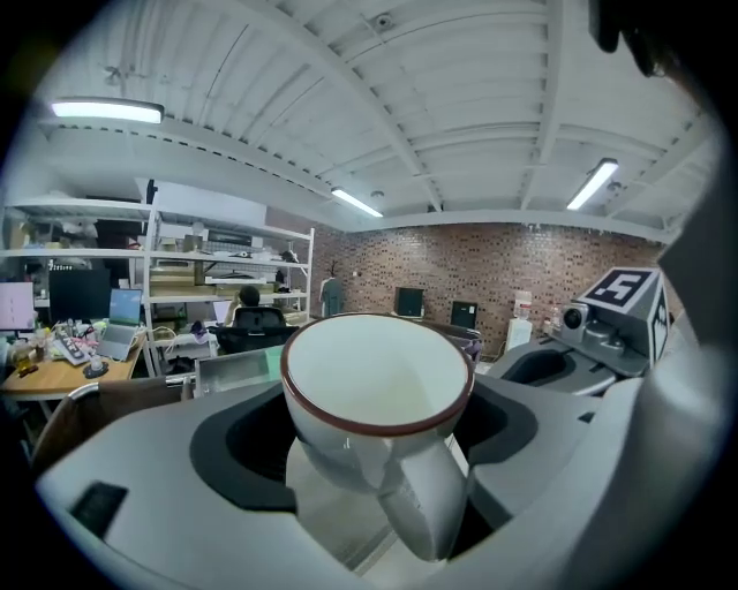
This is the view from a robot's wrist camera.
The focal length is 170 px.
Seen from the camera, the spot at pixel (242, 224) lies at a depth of 1.64 metres.
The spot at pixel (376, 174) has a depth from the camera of 2.35 metres.
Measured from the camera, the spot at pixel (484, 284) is 2.69 metres away.
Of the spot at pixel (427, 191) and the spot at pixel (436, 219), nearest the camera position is the spot at pixel (427, 191).
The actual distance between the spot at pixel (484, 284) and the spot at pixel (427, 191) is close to 1.81 metres.
